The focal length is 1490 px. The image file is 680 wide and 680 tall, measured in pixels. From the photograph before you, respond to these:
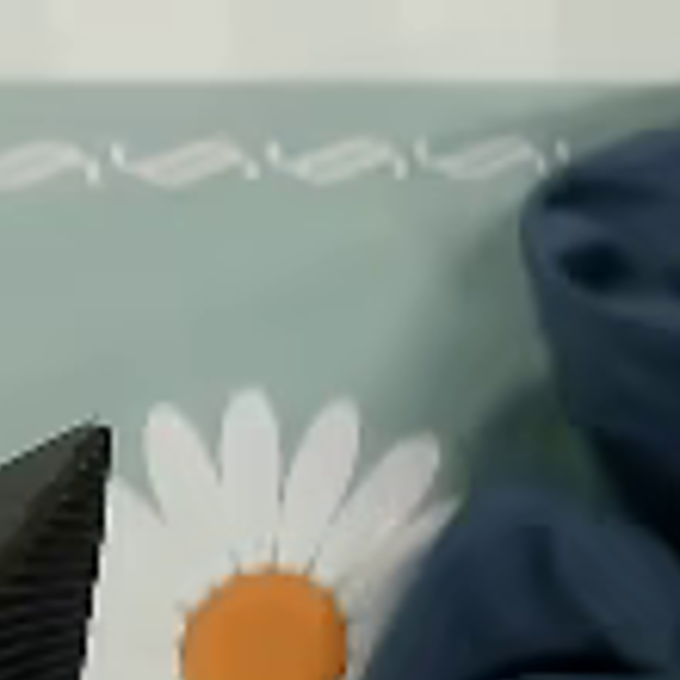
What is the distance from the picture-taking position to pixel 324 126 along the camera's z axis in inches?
13.42

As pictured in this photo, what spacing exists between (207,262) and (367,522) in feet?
0.232

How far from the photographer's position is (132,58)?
330mm

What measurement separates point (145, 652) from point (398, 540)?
6.2 cm

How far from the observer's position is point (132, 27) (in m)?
0.330

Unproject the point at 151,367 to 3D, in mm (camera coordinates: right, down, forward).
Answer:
(-42, 6, 334)

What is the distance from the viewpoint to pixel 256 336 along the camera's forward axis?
339 millimetres

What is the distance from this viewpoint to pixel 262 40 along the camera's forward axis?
0.337m

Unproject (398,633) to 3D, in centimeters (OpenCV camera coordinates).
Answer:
(1.3, 6.7, 34.2)

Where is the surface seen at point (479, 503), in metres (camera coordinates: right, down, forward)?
(0.032, 0.038, 0.347)

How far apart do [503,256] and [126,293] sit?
0.291 ft

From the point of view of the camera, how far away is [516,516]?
342 mm

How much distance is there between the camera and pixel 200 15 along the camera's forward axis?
33.4 centimetres

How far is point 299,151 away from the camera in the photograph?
1.115ft

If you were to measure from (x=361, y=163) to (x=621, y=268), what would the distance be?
6.8 cm

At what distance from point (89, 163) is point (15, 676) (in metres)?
0.236

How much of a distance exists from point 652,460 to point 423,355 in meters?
0.059

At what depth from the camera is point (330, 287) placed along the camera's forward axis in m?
0.342
